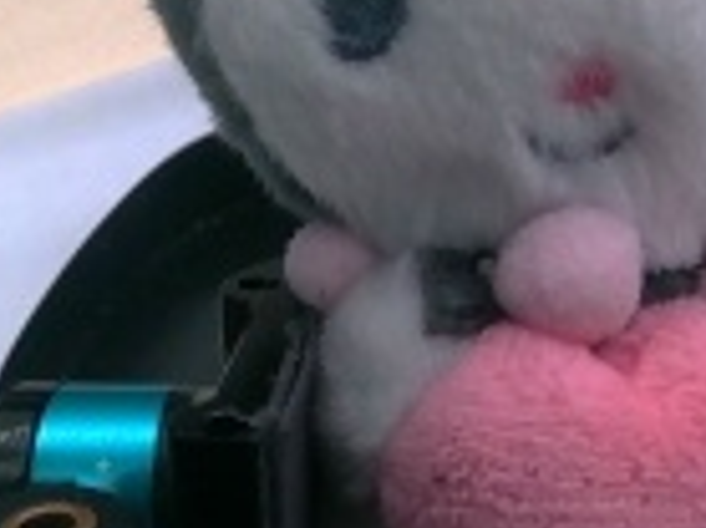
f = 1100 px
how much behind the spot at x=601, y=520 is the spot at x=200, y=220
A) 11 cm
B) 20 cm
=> B) 20 cm
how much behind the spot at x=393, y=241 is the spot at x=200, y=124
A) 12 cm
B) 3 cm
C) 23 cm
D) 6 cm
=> C) 23 cm
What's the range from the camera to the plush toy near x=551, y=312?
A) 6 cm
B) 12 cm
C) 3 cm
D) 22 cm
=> A) 6 cm
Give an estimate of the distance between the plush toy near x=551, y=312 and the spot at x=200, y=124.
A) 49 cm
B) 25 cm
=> B) 25 cm
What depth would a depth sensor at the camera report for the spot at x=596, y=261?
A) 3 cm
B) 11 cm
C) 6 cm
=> C) 6 cm
